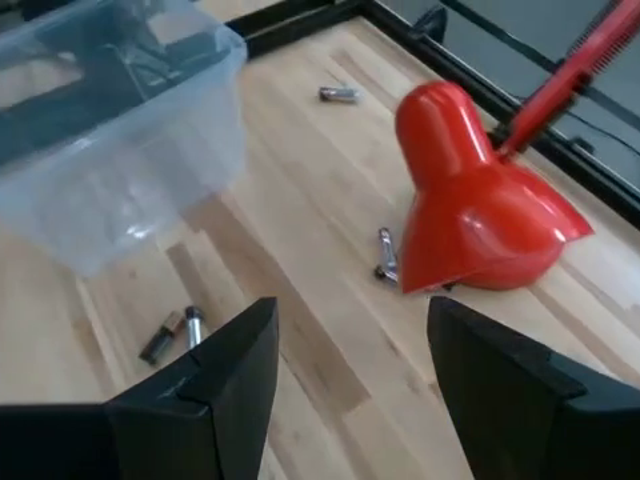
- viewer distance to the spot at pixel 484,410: 7.8 cm
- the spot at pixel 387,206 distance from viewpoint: 45.6 cm
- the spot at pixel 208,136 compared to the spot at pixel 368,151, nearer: the spot at pixel 208,136
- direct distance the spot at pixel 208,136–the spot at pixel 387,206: 19.2 cm
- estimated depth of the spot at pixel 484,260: 23.1 cm
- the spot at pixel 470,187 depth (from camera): 25.6 cm
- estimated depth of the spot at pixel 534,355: 7.4 cm
